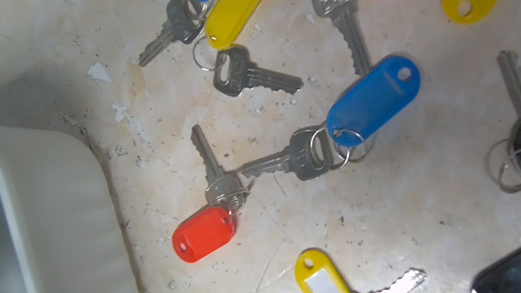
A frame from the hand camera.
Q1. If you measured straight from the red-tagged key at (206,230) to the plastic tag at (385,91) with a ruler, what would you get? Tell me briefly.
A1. Estimated: 12.3 centimeters.

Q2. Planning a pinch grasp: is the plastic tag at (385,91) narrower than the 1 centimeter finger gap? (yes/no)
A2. no

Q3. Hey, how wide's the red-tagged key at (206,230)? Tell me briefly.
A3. Probably around 2.3 centimeters.

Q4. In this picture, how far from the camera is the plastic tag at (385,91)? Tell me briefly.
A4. Approximately 15.4 centimeters.

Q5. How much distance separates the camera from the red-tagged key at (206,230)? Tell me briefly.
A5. Estimated at 19.7 centimeters.

